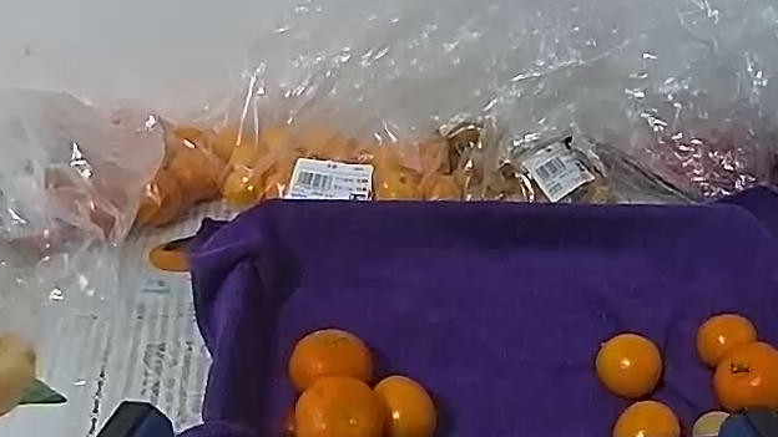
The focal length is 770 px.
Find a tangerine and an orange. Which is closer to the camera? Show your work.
Tangerine: pixel (753, 377), depth: about 35.9 cm
Orange: pixel (337, 417), depth: about 32.0 cm
Depths: 32.0 < 35.9
Answer: orange
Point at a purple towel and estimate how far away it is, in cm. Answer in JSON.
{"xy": [490, 305], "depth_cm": 45.5}
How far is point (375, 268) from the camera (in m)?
0.475
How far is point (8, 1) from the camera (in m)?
0.510
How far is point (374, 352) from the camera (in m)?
0.413
